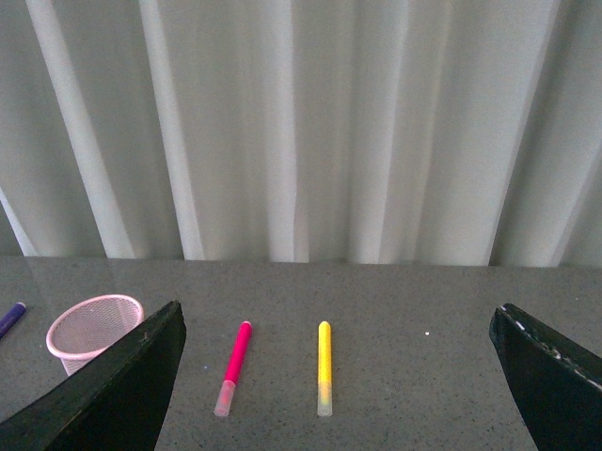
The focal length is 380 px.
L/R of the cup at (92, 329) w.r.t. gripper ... left
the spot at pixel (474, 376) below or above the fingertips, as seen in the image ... below
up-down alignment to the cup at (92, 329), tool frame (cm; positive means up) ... -22.2
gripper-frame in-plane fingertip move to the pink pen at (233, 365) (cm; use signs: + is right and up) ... (-8.9, -28.9)
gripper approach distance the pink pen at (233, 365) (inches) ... 8.9
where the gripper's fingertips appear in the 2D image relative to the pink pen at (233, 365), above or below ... above
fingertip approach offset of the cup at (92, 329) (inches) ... 8.5
